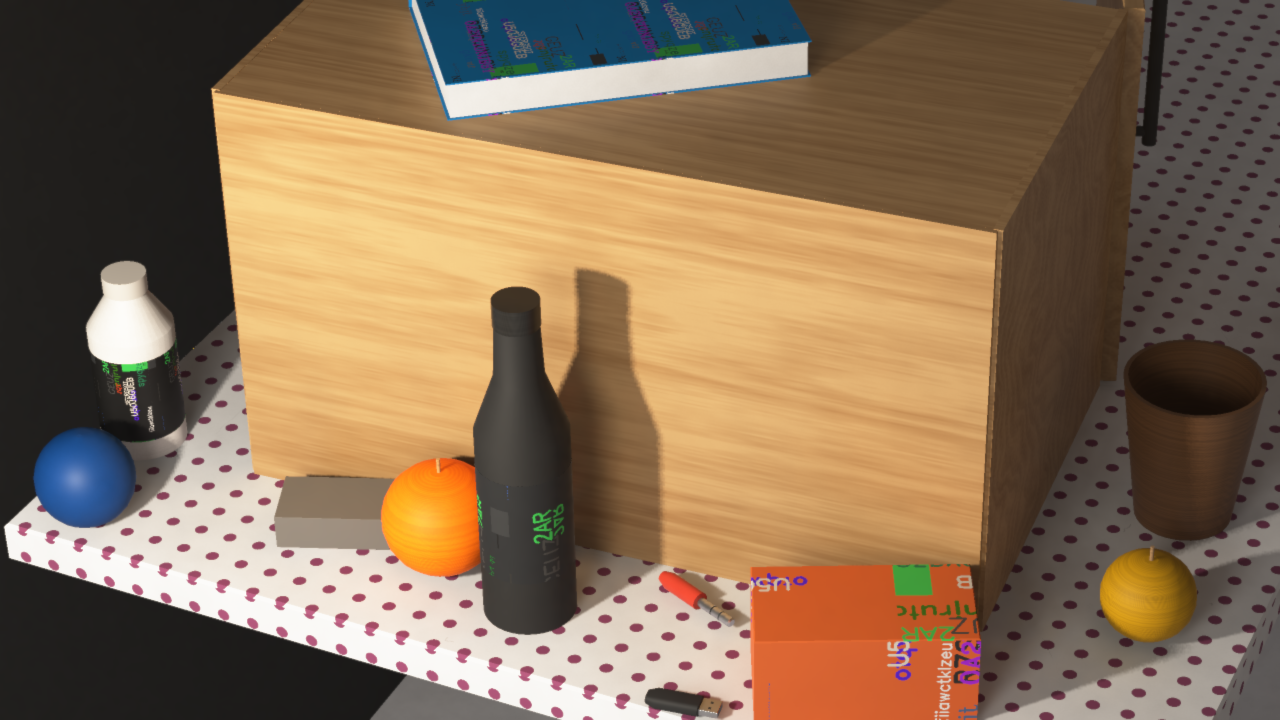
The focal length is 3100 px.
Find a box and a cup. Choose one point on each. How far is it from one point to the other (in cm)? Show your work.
Box: pixel (864, 642), depth ~ 183.8 cm
Cup: pixel (1189, 434), depth ~ 195.9 cm
Offset in the image plane ~ 24.6 cm
Depth offset = 195.9 - 183.8 = 12.1 cm
Straight-line distance = sqrt(offset in the image plane**2 + depth offset**2) = sqrt(24.6**2 + 12.1**2) = 27.4 cm
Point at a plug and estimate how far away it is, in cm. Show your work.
Position in the image: (683, 703)
Edges: (645, 696), (720, 710)
Size in the image = sqrt((720 - 645)**2 + (710 - 696)**2) = 76 px
Physical size ~ 4.6 cm
Distance from the camera = focal length * physical size / size in the image = 3100 * 4.6 / 76 = 187.6 cm
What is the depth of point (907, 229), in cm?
180.2
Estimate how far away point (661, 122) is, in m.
1.897
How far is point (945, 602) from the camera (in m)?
1.867
